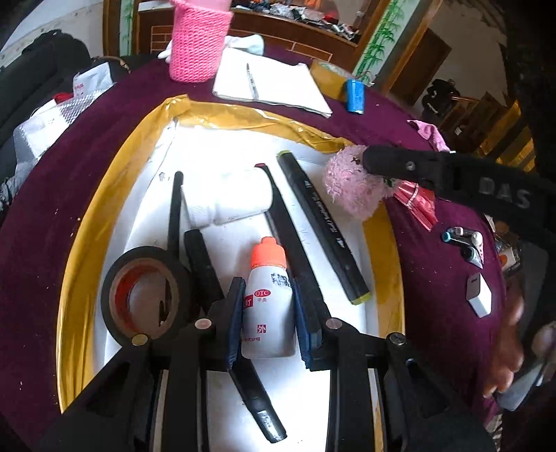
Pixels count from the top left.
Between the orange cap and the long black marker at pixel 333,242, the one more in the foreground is the orange cap.
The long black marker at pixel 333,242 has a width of 1.7 centimetres.
